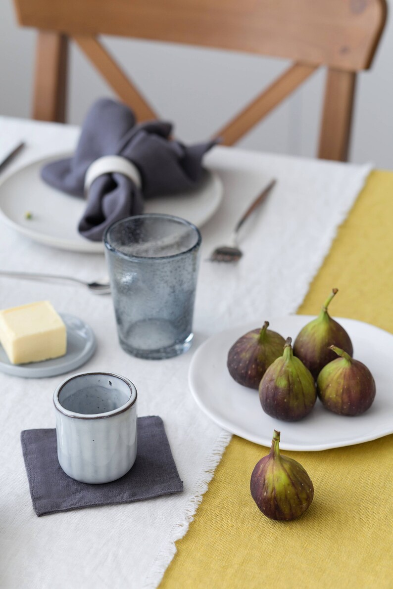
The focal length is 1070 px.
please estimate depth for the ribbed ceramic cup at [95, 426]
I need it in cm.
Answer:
74 centimetres
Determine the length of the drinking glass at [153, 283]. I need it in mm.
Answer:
123 millimetres
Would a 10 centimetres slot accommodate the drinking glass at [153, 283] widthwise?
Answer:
yes
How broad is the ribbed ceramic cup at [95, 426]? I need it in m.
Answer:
0.06 metres
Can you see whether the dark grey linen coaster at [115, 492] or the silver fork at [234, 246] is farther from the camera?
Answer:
the silver fork
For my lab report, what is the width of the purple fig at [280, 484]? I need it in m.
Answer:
0.04 metres
